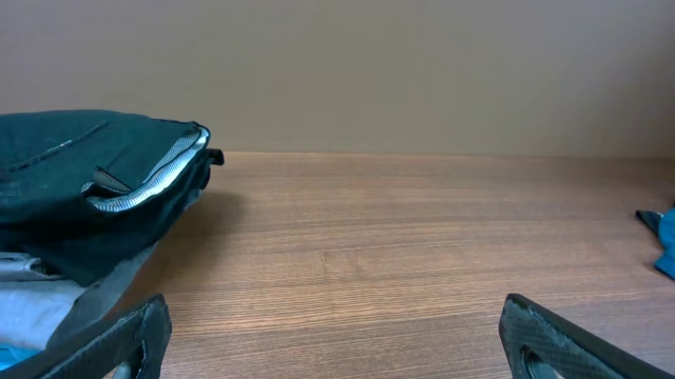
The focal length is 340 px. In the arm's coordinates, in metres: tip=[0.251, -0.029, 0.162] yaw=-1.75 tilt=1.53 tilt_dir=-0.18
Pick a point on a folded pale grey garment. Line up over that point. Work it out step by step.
Folded pale grey garment: at (31, 305)
Spot straight below the gripper: below the picture
Gap right in the picture ~ -0.184 m
Gap up in the picture ~ 0.085 m
Picture right, in the arm's axes = (cos(yaw), sin(yaw)) = (cos(-1.75), sin(-1.75)) = (-0.178, -0.984)
Picture up, in the arm's axes = (-sin(yaw), cos(yaw)) = (0.984, -0.178)
Move = gap right * picture right + gap up * picture up = -0.184 * (-0.178, -0.984) + 0.085 * (0.984, -0.178) = (0.116, 0.166) m
Goal = tip + move = (0.251, -0.029) + (0.116, 0.166) = (0.367, 0.137) m
Length of the move = sqrt(0.116**2 + 0.166**2) = 0.203 m
Lined up before the move (within 0.02 m)? 0.203 >= 0.02, so no
